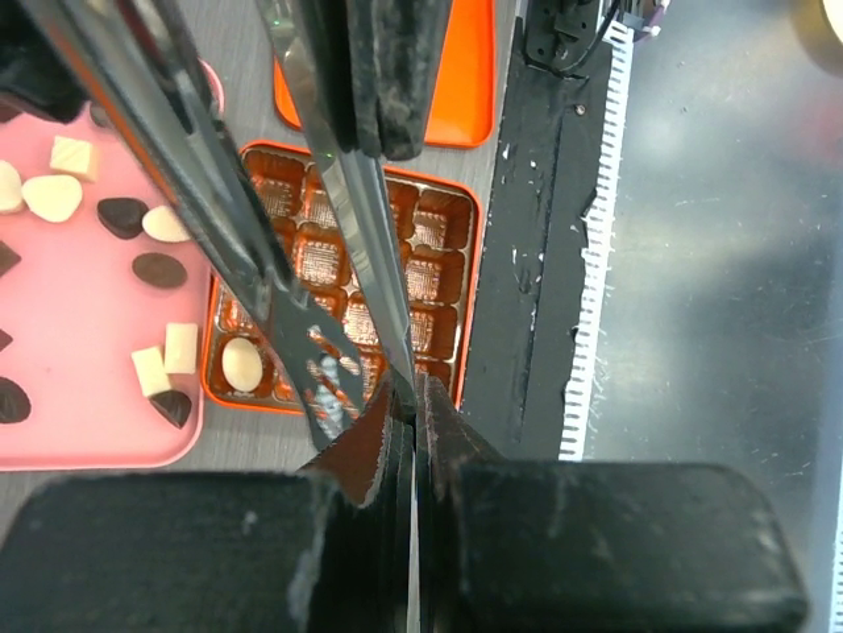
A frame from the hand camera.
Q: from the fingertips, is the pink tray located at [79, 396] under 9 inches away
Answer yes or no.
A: No
